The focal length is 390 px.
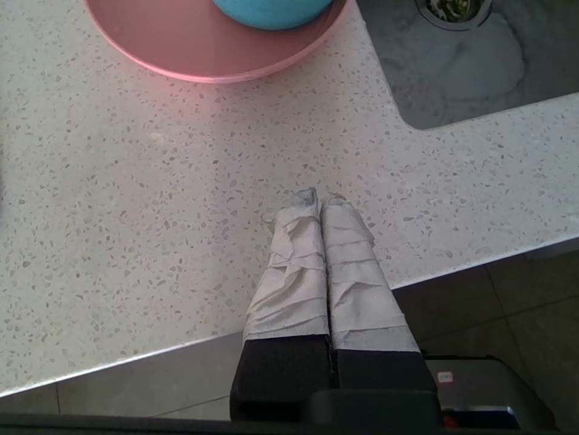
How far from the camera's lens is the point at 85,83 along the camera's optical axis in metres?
0.293

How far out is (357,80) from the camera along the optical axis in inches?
11.49

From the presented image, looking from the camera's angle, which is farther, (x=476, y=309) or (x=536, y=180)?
(x=476, y=309)

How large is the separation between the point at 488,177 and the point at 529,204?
0.105 feet

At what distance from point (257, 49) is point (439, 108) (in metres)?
0.141

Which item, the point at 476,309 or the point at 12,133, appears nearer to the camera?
the point at 12,133

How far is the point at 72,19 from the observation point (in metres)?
0.310

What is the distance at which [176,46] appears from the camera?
0.293 m

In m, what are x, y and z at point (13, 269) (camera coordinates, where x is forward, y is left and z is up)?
(0.252, 0.183, -0.035)

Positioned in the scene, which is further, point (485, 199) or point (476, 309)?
point (476, 309)

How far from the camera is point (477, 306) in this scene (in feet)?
3.811

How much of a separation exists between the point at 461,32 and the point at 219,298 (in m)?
0.268

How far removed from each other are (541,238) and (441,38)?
0.538 feet

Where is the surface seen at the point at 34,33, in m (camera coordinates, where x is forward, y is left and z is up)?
(0.307, 0.205, 0.148)

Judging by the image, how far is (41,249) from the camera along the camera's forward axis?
0.839 feet

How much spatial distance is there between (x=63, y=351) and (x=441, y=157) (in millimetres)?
282

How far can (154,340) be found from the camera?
0.242 meters

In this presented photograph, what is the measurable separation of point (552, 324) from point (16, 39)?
1374 mm

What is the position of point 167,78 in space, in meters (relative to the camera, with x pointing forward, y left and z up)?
(0.293, 0.091, 0.105)

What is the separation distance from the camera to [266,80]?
29.3cm

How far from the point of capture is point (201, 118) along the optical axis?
0.932 feet
